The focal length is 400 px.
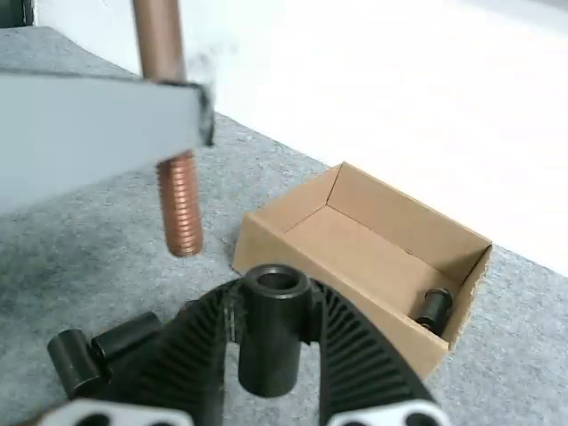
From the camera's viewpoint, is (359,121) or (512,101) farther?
(359,121)

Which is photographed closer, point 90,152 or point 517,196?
point 90,152

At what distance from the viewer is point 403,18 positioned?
0.391 m

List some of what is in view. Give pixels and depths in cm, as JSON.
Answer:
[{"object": "black cylindrical sleeve", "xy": [270, 313], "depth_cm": 10.8}]

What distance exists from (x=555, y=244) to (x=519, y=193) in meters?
0.065

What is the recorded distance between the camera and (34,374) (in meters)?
0.206

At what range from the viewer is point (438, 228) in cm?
34.7

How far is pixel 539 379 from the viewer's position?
0.284m

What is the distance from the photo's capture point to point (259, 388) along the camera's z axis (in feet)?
0.390

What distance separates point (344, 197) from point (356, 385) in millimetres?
315

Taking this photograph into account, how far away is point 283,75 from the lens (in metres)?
0.477

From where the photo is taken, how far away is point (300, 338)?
117 mm

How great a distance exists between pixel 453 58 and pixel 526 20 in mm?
65

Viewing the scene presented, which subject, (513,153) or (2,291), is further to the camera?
(513,153)

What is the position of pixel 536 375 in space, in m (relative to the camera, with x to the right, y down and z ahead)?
(0.182, 0.117, 0.286)

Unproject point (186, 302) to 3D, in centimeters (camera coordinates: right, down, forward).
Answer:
(-6.4, 5.8, 26.6)

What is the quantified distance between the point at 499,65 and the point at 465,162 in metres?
0.097

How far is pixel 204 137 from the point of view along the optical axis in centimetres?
9.6
